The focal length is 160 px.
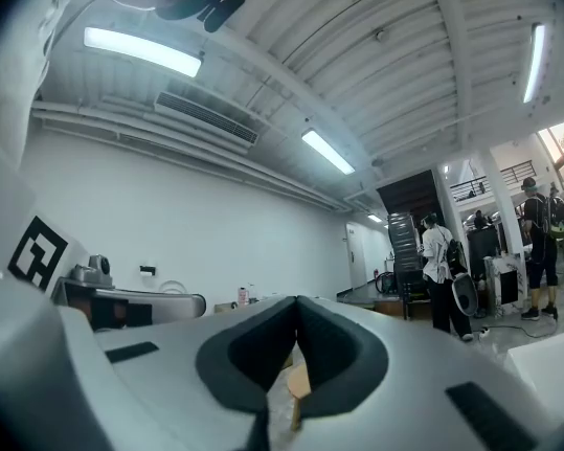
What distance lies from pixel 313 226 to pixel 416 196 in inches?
100.36

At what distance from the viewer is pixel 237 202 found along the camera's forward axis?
2339 mm

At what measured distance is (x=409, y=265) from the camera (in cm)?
233.9

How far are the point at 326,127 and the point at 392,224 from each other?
7.516 feet

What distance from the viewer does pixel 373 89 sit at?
4.013 ft

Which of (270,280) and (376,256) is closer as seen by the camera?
(270,280)

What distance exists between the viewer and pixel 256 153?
2.351 m

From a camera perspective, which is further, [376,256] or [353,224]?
[376,256]

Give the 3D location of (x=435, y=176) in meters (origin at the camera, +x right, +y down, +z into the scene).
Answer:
(3.225, -1.033, 2.359)

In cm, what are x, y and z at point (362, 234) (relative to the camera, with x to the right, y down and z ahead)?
(281.1, 34.5, 509.6)

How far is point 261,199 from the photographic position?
2655 mm

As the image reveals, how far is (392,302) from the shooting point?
2.278 m

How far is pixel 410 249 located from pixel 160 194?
4.005 meters

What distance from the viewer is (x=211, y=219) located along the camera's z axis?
2.035 meters

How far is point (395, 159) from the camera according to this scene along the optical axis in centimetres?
234.8

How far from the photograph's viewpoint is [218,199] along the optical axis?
2.158 metres

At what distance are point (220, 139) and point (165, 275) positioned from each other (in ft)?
5.491

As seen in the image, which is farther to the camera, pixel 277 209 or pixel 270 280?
pixel 277 209

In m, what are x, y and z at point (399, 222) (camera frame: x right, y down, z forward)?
(2.320, -0.050, 2.650)

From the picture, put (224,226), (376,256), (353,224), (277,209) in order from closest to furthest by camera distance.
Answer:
(224,226) → (277,209) → (353,224) → (376,256)

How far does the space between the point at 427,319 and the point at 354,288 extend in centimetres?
226.2

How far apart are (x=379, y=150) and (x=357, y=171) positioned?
0.592m

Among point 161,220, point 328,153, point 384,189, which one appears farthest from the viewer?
point 384,189
